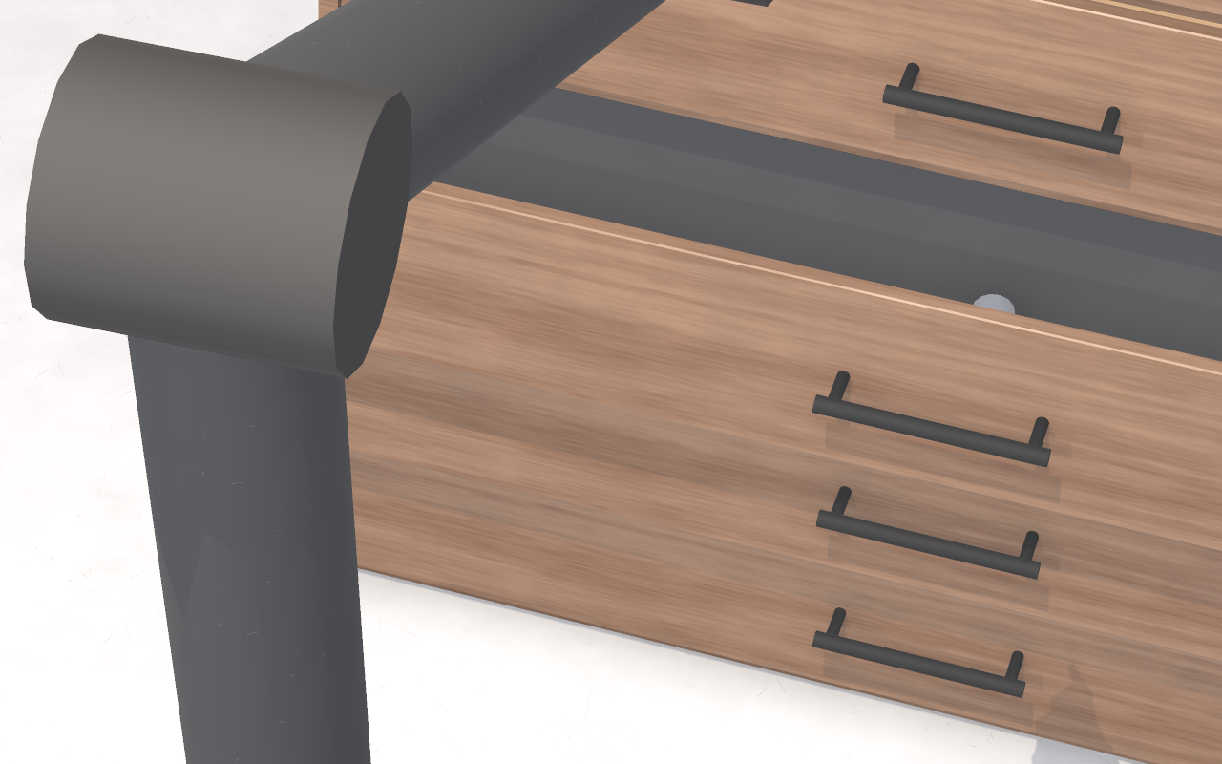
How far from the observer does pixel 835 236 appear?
2475 millimetres

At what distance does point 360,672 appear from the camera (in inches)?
36.07

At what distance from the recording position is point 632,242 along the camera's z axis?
7.601 feet

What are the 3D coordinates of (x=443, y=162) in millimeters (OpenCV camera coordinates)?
(-37, -48, 879)

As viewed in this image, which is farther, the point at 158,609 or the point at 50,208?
the point at 158,609

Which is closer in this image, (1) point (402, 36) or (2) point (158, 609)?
(1) point (402, 36)

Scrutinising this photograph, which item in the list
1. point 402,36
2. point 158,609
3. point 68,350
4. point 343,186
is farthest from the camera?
point 68,350

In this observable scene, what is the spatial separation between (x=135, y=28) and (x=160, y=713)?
770 mm

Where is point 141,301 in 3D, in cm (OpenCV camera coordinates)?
(-9.2, -1.6, 77.5)

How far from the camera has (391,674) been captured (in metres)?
2.652

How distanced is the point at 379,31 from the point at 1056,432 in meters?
1.488

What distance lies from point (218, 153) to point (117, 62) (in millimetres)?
31

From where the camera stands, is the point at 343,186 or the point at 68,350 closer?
the point at 343,186

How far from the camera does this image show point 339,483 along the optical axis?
0.852 meters

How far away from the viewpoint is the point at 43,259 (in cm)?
77.4

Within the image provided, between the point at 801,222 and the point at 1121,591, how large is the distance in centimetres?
30.3

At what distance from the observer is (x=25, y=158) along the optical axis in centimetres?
305.2

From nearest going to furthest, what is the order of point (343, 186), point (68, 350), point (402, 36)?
point (343, 186)
point (402, 36)
point (68, 350)

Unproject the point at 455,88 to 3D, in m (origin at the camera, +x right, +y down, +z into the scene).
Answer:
(-0.034, -0.065, 0.878)

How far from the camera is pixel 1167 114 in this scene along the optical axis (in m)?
2.290

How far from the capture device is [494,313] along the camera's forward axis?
93.77 inches

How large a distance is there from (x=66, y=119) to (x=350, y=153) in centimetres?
5.6

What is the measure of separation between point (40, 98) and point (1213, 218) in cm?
112.7
